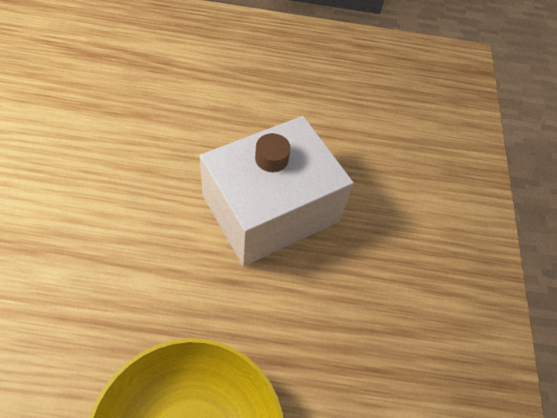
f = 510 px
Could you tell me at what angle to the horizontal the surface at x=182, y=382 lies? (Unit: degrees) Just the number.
36
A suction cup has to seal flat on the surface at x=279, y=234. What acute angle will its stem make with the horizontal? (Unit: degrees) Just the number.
0
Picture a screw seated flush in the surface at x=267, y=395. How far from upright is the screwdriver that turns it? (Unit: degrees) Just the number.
66
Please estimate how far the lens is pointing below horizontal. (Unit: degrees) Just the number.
58
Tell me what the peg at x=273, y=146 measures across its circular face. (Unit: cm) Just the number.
3
